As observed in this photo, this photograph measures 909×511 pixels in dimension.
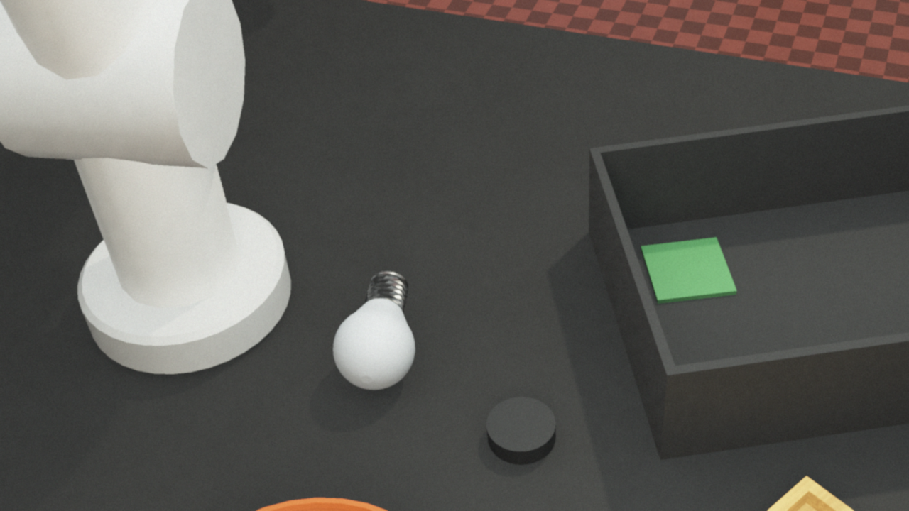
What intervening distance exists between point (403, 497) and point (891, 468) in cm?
27.8

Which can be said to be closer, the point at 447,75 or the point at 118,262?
the point at 118,262

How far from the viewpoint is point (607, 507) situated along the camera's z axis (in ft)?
2.18

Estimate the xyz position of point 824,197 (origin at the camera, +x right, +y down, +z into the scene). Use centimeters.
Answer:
(25.9, -4.1, 83.0)

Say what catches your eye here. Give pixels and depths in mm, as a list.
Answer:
- tile (687, 270): 788 mm
- cap (521, 430): 693 mm

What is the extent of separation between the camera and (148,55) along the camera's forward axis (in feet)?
2.04

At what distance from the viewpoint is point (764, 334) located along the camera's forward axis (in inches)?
29.42

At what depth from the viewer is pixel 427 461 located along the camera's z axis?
69.8 centimetres

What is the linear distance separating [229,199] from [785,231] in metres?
0.40

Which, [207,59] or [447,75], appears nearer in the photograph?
[207,59]

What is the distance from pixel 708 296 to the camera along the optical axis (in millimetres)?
773

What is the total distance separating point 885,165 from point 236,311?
45.1 cm

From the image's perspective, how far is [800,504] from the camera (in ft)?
2.13

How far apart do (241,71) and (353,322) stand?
0.17 meters

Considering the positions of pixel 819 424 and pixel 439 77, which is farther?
pixel 439 77

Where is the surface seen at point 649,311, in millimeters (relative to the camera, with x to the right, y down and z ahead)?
(110, 32, 670)

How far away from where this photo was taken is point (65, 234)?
2.853 feet

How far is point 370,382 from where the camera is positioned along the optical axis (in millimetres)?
715
